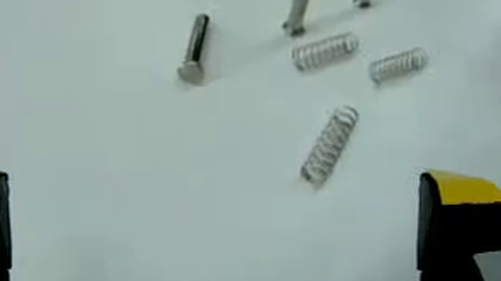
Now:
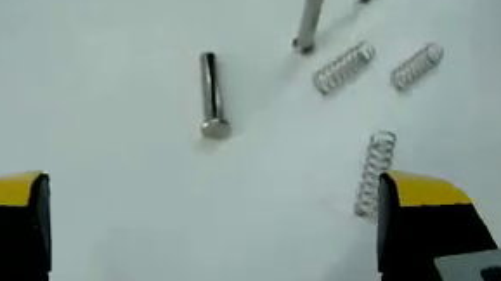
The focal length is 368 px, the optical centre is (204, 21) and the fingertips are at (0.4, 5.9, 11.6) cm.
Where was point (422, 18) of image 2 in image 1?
[416, 28]
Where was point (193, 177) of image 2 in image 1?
[161, 111]
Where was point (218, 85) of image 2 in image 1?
[205, 43]
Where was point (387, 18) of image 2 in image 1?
[380, 21]
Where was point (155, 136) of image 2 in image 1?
[138, 72]
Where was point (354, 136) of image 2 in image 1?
[319, 108]
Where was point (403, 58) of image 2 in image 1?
[385, 54]
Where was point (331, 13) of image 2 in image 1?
[327, 9]
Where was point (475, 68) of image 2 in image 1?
[463, 79]
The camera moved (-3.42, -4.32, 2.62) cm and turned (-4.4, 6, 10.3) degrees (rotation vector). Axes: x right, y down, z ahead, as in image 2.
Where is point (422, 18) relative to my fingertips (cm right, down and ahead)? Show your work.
Same point in image 1: (416, 28)
Lens distortion: significant, but it mostly cancels in the depth
Corrected for the turn = (416, 28) rotated by (4.4, -6, -10.3) degrees = (364, -33)
Parallax in x = 364 − 422 = -58 px
Pixels from centre = 364 − 204 = 160 px
Depth = (focal length × move right − pixels from centre × move ahead) ÷ parallax = (368 × (-3.42) − 160 × 2.62) ÷ (-58) = (-1258.56 − 419.2) ÷ (-58) = -1677.76 ÷ (-58) = 28.9 cm
Right of the camera ≈ 19.5 cm
Down from the camera ≈ -0.3 cm
Offset = (right, down, depth) − fingertips = (19.5, -0.3, 28.9) − (0.4, 5.9, 11.6) = (19.1, -6.2, 17.3) cm
Between the fingers? no
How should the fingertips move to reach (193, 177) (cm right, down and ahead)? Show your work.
Same point in image 1: (161, 111)
Lens distortion: too large to triangulate
Estimated depth ≈ 18.8 cm
Right of the camera ≈ -0.6 cm
Down from the camera ≈ 8.6 cm
Offset = (right, down, depth) − fingertips = (-0.6, 8.6, 18.8) − (0.4, 5.9, 11.6) = (-1.0, 2.7, 7.2) cm
Between the fingers? no
